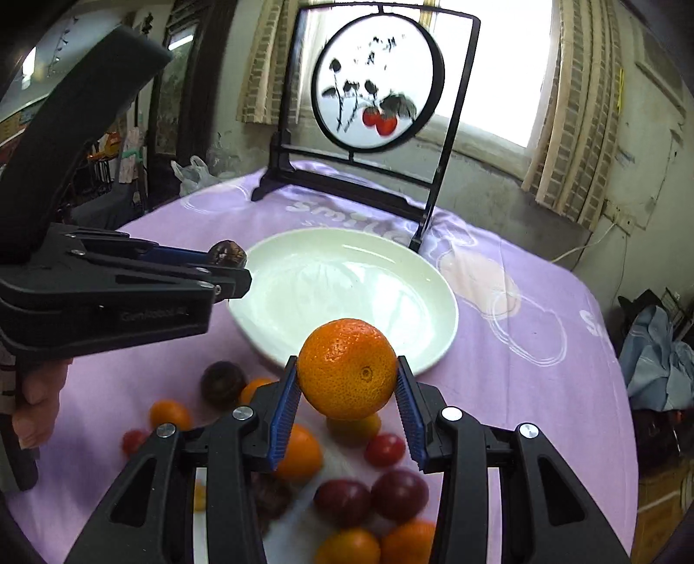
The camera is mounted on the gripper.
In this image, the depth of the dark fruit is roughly 15.0 cm.
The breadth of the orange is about 4.1 cm.
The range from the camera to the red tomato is 17.0 cm.
